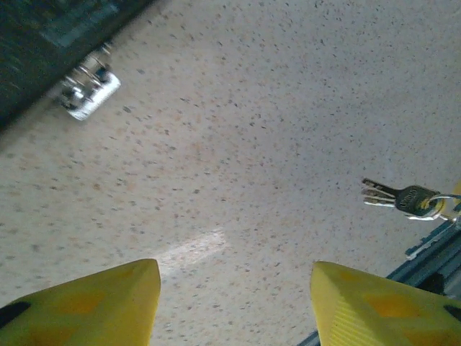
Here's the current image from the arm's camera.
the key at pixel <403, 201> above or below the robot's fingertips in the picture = Above.
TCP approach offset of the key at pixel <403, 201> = 3.7 cm.
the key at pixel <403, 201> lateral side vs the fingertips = Right.
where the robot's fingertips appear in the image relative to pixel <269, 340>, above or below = Above.
